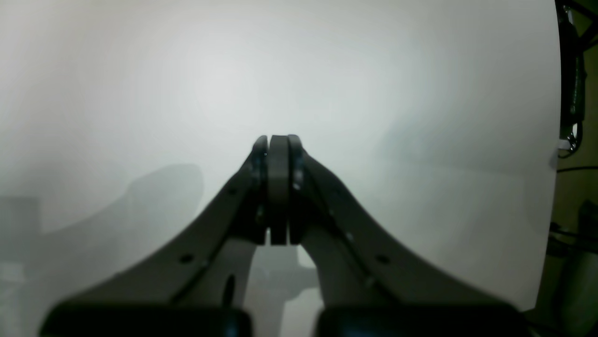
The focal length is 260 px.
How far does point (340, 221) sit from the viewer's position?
0.07 meters

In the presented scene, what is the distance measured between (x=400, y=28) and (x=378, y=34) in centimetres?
2.1

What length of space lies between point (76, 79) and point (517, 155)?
1.222 ft

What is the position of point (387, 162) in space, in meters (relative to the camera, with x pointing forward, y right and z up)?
(0.220, 0.075, 0.006)

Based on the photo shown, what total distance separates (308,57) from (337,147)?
7.2 cm

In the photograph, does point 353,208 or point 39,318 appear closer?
point 353,208

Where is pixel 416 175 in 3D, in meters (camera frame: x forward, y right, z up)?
(0.230, 0.105, -0.006)

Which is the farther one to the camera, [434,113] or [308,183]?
[434,113]

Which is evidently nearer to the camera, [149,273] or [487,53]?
[149,273]

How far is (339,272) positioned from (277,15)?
17.9 cm

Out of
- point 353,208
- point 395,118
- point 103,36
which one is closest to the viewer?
point 353,208

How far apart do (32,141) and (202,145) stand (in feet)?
0.32

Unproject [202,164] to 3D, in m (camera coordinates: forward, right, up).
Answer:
(0.181, -0.068, 0.003)

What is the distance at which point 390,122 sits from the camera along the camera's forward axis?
0.22m

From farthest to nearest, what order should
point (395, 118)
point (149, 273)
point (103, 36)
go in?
1. point (395, 118)
2. point (103, 36)
3. point (149, 273)

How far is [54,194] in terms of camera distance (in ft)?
0.52

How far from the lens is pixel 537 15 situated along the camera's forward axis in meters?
0.24

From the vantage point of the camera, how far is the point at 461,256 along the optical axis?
256 mm

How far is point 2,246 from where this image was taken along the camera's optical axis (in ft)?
0.51

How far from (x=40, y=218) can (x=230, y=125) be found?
0.13m

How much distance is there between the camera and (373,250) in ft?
0.20

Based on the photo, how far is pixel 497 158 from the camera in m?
0.25

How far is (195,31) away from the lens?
16.9cm
